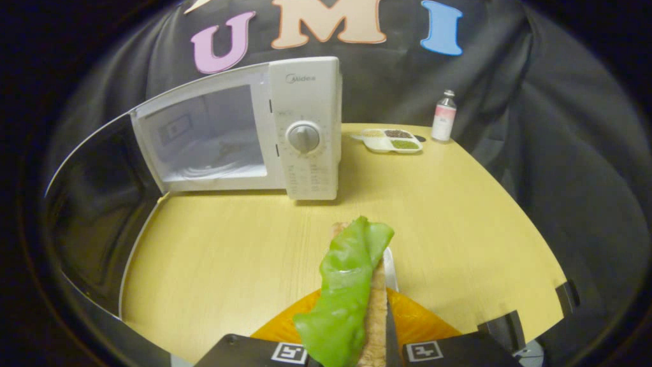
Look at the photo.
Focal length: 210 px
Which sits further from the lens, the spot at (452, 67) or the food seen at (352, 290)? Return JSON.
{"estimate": "spot at (452, 67)"}
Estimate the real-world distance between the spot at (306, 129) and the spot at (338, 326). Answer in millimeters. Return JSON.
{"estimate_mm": 248}
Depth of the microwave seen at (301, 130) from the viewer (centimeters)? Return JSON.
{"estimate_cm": 26.3}
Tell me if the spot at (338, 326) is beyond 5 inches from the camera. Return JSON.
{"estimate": false}
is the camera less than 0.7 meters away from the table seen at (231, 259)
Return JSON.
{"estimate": true}
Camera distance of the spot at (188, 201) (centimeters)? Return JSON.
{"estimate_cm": 39.1}
